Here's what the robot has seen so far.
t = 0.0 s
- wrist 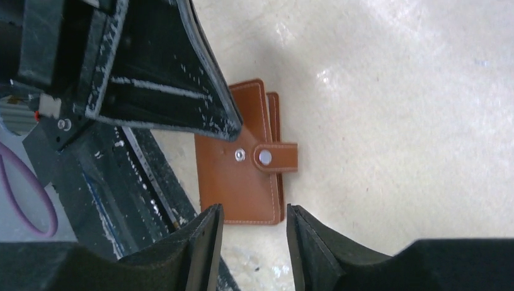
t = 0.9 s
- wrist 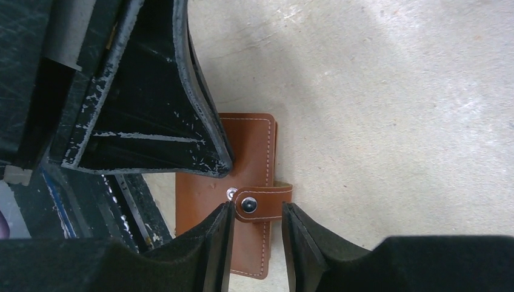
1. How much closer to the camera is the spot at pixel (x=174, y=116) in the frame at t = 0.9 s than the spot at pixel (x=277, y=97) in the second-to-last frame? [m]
0.098
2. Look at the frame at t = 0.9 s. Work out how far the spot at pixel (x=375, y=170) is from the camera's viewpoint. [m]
0.165
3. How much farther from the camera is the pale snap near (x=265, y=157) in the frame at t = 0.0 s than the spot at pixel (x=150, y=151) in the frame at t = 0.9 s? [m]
0.059
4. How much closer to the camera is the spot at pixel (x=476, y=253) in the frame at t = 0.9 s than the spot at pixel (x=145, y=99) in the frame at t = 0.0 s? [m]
0.108
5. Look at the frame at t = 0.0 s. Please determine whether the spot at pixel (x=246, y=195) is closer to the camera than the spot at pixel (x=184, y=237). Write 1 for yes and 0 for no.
0
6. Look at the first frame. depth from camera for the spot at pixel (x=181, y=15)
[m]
0.114
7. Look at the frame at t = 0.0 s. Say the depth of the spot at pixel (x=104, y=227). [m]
0.282
